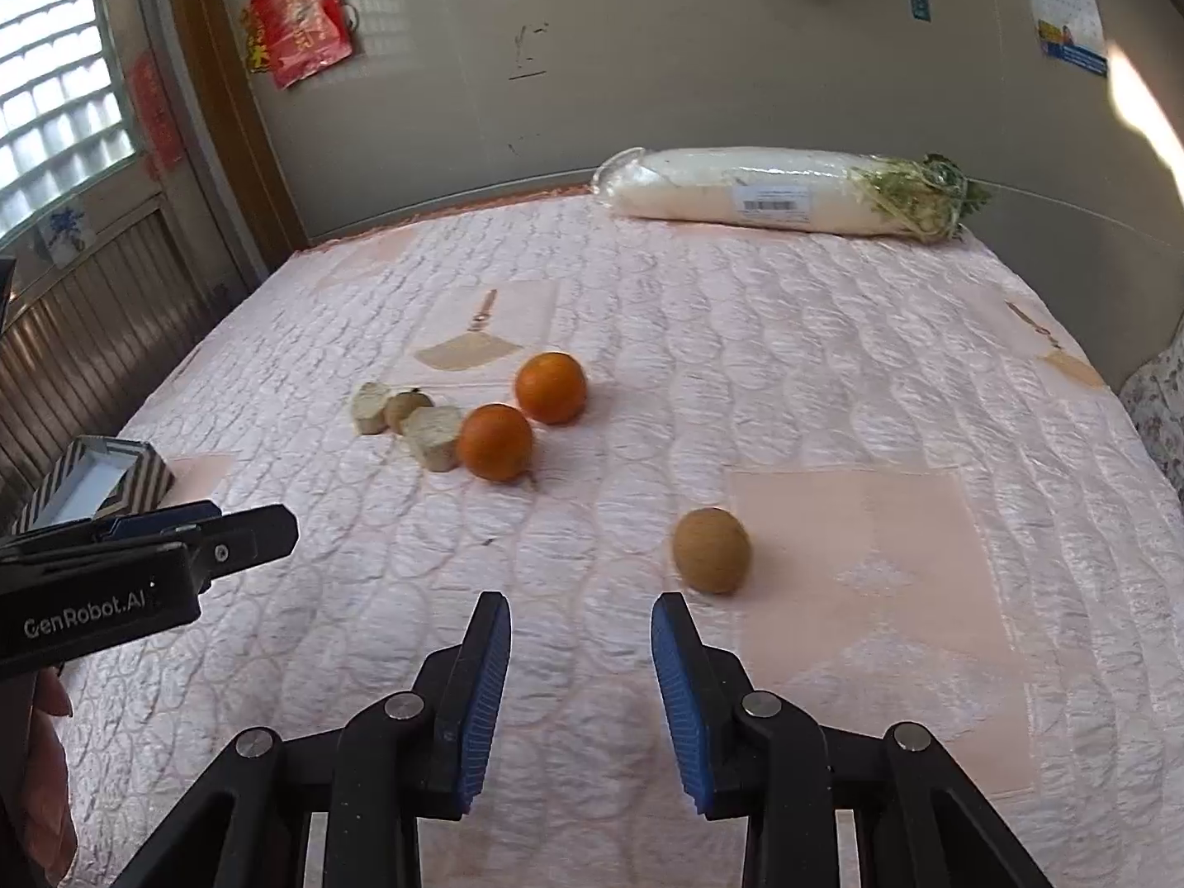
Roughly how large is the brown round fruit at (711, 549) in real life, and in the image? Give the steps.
True span ≈ 2.7 cm
Endpoints: (711, 508), (711, 593)
Span in pixels = 593 - 508 = 85 px
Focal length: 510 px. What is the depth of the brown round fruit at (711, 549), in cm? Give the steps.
Depth = focal length * true span / span in pixels = 510 * 2.7 / 85 = 16.2 cm
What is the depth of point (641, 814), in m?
0.12
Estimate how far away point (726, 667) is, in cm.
9.0
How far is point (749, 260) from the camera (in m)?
0.33
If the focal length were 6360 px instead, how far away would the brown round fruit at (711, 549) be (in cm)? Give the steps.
Depth = focal length * true span / span in pixels = 6360 * 2.7 / 85 = 202.0 cm
